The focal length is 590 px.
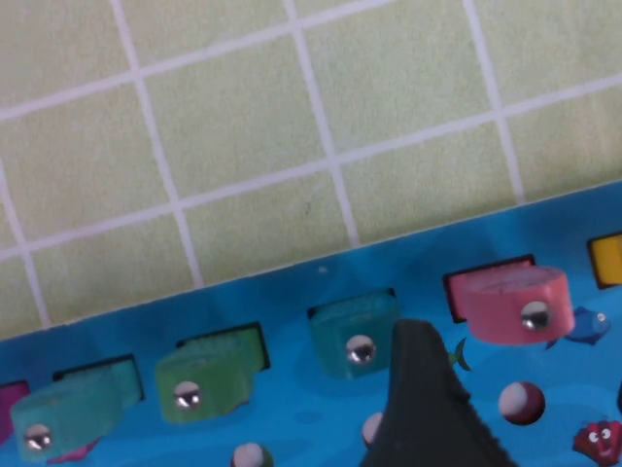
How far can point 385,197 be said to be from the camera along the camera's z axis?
0.571 ft

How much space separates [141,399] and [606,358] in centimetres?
13.1

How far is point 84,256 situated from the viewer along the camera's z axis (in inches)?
7.21

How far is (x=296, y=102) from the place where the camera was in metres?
0.176

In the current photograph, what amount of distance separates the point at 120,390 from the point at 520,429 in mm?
111

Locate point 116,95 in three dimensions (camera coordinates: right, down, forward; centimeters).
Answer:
(-5.9, -4.3, 18.0)

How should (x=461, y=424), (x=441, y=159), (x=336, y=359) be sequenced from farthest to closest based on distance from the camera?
1. (x=441, y=159)
2. (x=336, y=359)
3. (x=461, y=424)

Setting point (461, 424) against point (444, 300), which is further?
point (444, 300)

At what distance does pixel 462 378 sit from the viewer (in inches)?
6.52

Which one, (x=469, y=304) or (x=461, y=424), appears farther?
(x=469, y=304)

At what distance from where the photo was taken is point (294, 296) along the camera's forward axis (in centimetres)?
16.7

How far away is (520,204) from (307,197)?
0.201ft

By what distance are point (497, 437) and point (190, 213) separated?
109 millimetres

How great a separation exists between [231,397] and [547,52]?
12.8 centimetres

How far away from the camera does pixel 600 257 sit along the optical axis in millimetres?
159

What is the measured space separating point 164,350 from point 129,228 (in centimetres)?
3.9

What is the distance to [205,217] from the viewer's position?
179 mm

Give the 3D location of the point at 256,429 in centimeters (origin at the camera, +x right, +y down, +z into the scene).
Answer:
(-1.6, 5.5, 17.1)

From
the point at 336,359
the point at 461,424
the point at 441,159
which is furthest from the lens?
the point at 441,159

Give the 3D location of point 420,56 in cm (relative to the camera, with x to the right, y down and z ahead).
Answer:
(3.1, -5.3, 17.2)

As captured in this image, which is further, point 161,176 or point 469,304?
point 161,176

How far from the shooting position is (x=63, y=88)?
0.597 ft

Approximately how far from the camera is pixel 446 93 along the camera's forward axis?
0.562 ft
